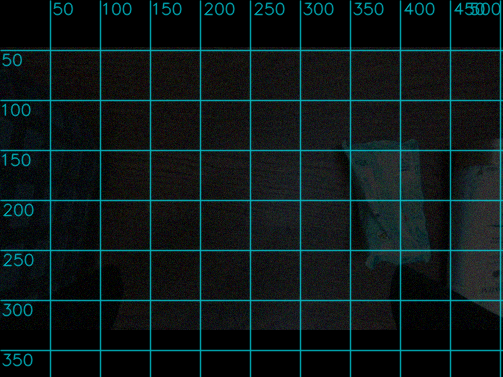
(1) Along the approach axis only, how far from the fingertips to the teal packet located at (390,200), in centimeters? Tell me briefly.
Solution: 14.9 centimeters.
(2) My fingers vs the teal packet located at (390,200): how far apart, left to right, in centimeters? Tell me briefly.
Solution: About 13.6 centimeters to the right, I think.
